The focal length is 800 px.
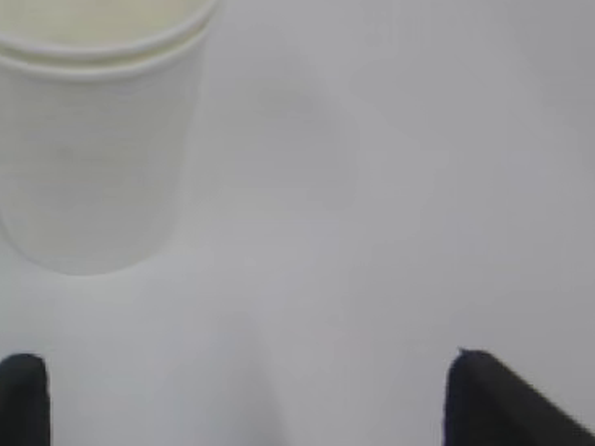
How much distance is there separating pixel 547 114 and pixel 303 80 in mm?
87

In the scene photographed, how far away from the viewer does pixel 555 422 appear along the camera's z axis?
0.10m

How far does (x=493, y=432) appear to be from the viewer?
103mm

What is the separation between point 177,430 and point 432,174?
0.12 metres

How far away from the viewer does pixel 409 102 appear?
0.29 m

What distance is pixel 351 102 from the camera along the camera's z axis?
0.926 feet

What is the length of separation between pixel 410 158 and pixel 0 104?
14.2 cm

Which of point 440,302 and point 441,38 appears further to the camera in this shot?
point 441,38

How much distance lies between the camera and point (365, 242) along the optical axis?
240 mm

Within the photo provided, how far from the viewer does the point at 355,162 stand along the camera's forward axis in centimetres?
26.2

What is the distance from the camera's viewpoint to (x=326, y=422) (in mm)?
200

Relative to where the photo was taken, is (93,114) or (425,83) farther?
(425,83)

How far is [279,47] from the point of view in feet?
0.98

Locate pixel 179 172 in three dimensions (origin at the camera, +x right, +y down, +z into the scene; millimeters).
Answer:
(-32, -14, 215)

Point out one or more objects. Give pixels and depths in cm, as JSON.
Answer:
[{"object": "upright paper cup", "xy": [70, 67], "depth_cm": 15.8}]

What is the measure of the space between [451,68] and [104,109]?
170 millimetres

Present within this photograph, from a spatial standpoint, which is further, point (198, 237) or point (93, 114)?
point (198, 237)

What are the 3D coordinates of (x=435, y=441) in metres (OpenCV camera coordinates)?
(0.033, 0.053, 0.201)
